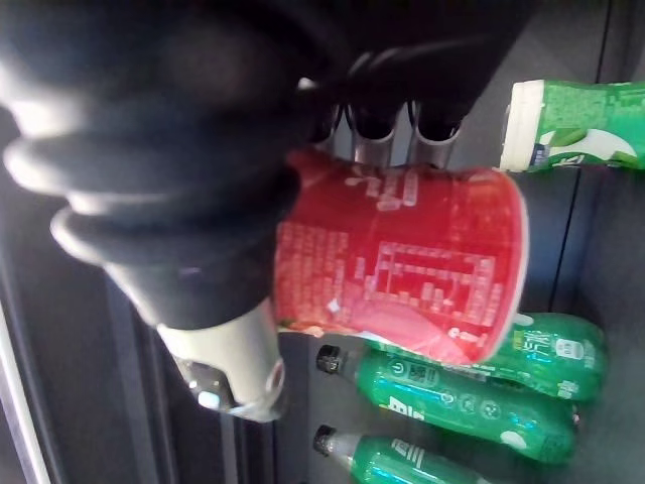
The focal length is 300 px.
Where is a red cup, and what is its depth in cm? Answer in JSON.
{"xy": [403, 253], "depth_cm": 8.8}
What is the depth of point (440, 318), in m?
0.089
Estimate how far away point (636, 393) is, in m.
0.192
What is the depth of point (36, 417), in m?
0.232
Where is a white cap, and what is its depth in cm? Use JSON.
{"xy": [521, 126], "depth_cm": 18.3}
